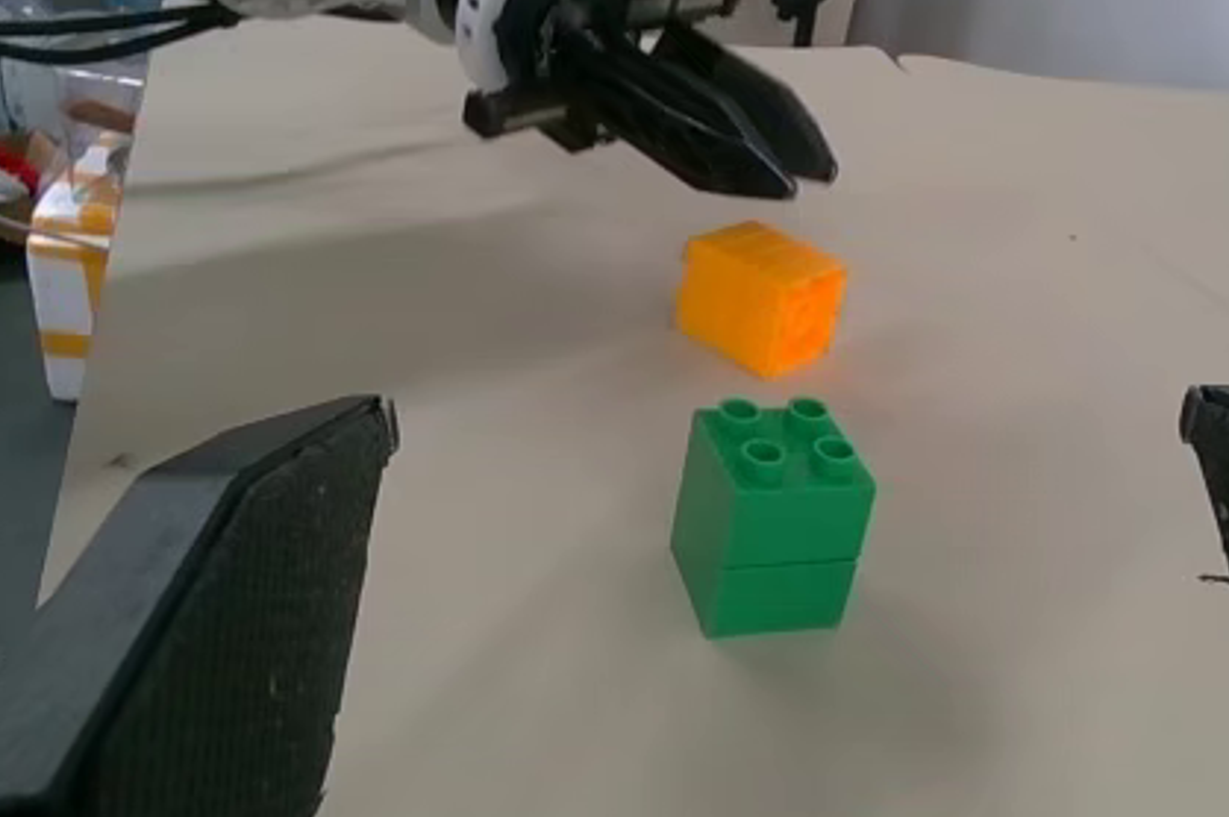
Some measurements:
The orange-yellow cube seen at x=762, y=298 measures 0.051 m across.
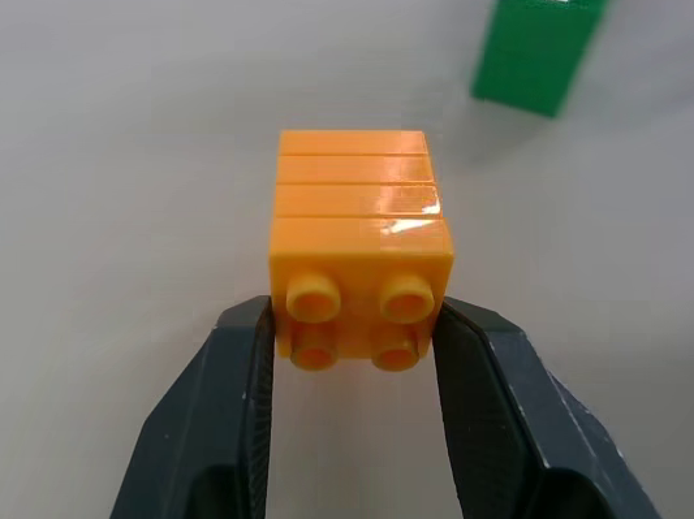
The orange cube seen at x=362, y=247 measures 0.031 m across.
